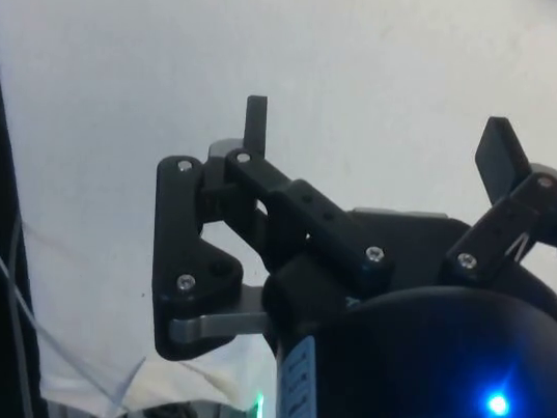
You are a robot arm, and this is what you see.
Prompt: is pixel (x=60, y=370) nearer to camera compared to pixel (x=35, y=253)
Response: no

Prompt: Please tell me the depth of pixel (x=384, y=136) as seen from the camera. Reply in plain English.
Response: The photo places pixel (x=384, y=136) at a depth of 21.5 in.

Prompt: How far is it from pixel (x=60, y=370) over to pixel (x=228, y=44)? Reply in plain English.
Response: The estimated distance from pixel (x=228, y=44) to pixel (x=60, y=370) is 19.5 in.

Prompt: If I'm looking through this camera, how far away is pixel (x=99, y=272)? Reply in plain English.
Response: The depth at pixel (x=99, y=272) is 26.6 in.

